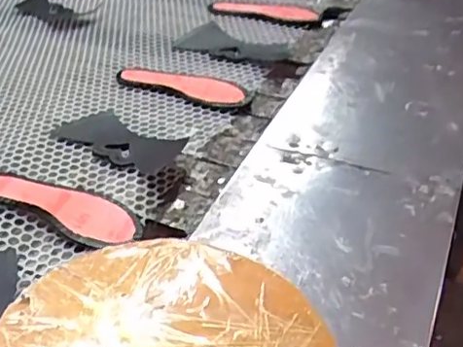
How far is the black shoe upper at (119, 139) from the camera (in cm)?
77.7
